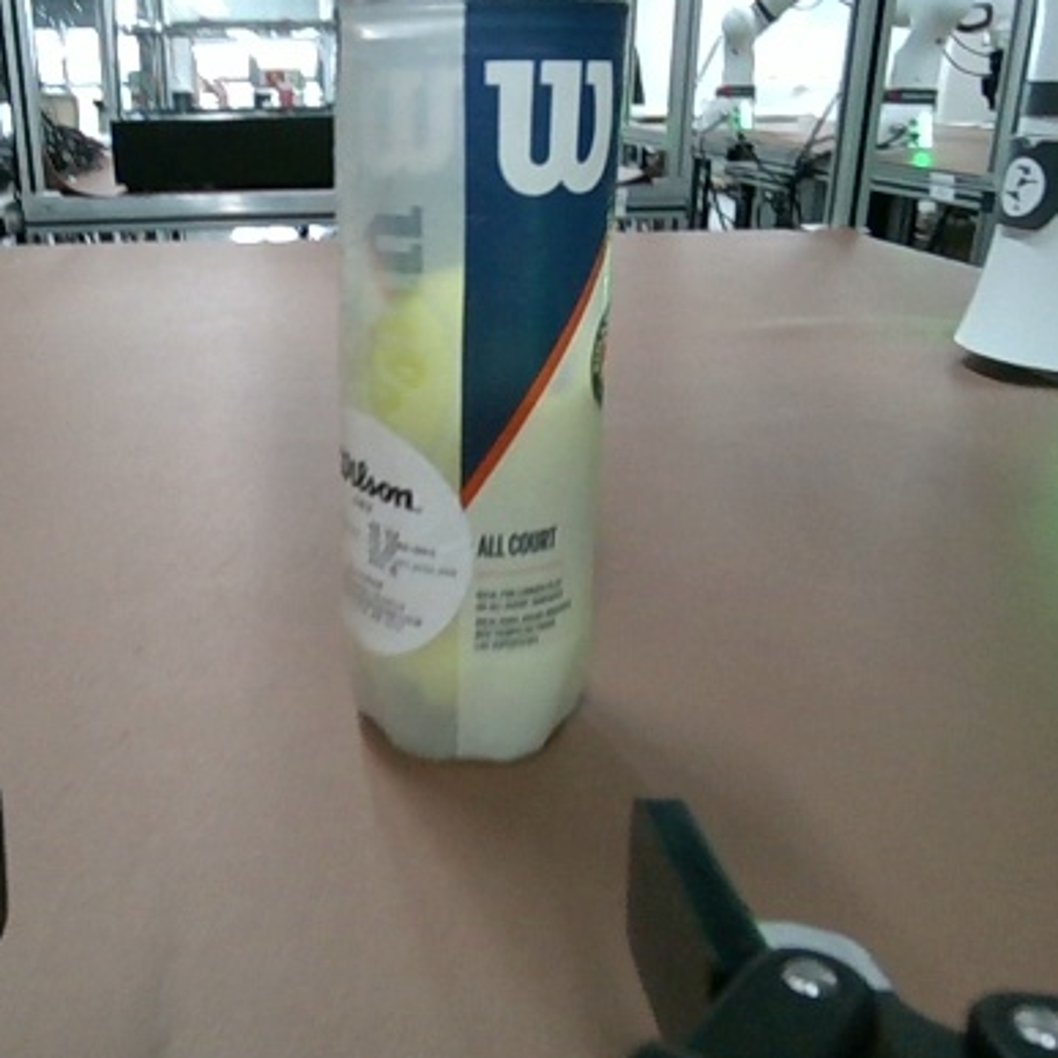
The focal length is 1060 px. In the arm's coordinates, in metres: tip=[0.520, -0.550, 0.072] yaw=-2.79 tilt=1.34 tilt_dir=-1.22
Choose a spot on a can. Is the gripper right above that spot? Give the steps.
Can: at (479, 102)
Where the gripper would land: below the image
Offset right in the image ≈ 0.035 m
Offset up in the image ≈ 0.119 m
Image right, in the arm's axes = (cos(yaw), sin(yaw)) = (cos(-2.79), sin(-2.79)) = (-0.939, -0.344)
Image up, in the arm's axes = (-sin(yaw), cos(yaw)) = (0.344, -0.939)
Move = offset right · image right + offset up · image up = 0.035 · (-0.939, -0.344) + 0.119 · (0.344, -0.939) = (0.008, -0.124) m
Target = tip + move = (0.520, -0.550) + (0.008, -0.124) = (0.528, -0.674) m
Distance to move = √(0.008² + (-0.124)²) = 0.124 m
Lined up (within 0.02 m)? 0.124 ≥ 0.02, so no
